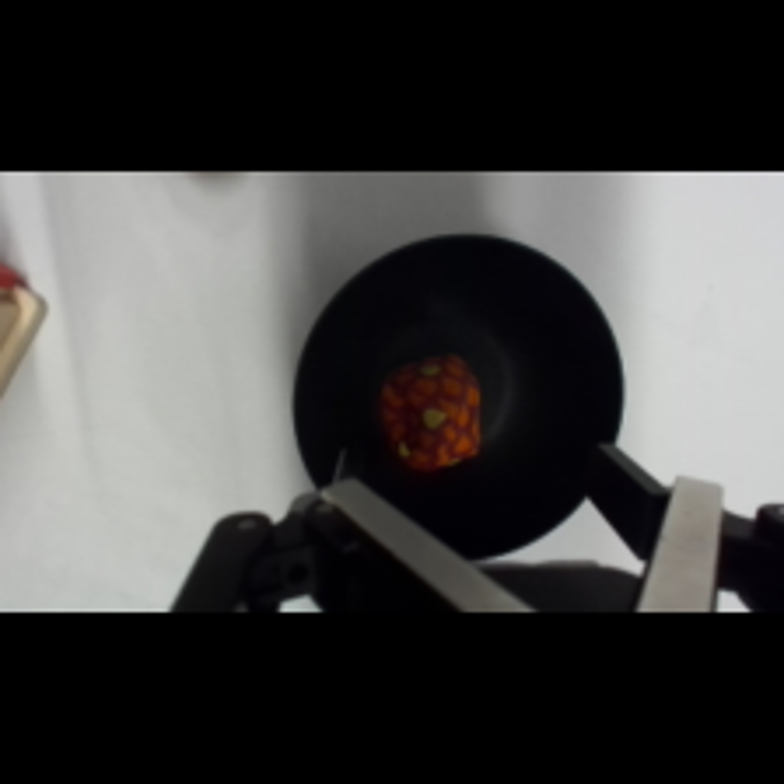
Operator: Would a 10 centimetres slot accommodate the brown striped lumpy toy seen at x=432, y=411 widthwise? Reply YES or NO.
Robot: YES
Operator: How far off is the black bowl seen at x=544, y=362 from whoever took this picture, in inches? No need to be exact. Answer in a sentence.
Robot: The black bowl seen at x=544, y=362 lies at roughly 10 inches from the camera.
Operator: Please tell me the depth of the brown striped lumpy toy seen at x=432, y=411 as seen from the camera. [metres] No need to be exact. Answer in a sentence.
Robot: Looking through the camera, the brown striped lumpy toy seen at x=432, y=411 is about 0.24 metres away.
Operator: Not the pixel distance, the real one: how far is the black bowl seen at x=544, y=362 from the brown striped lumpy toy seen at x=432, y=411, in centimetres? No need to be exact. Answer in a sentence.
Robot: Going straight from the black bowl seen at x=544, y=362 to the brown striped lumpy toy seen at x=432, y=411 covers 8 centimetres.
